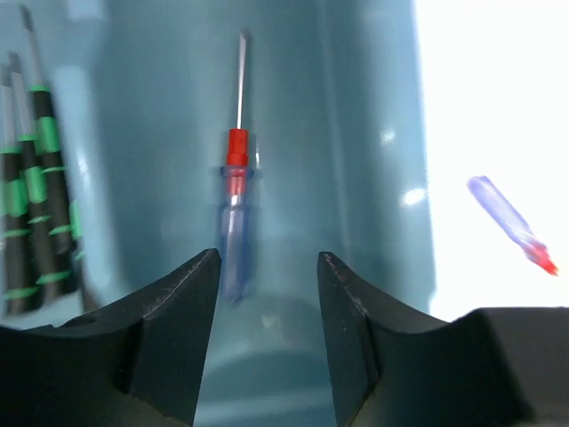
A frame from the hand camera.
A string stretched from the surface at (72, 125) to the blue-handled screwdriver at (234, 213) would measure 10.2 cm.
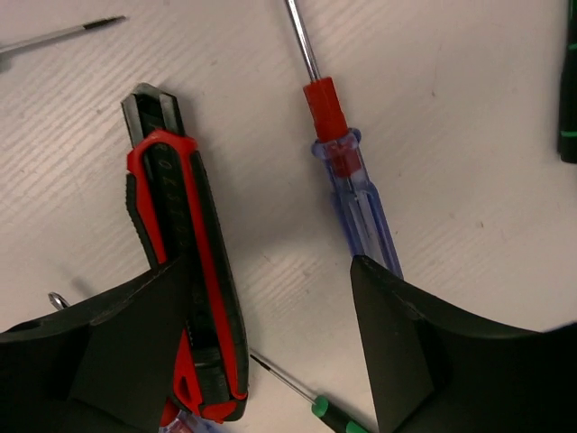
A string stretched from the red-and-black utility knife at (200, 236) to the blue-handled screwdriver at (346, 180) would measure 6.2 cm.
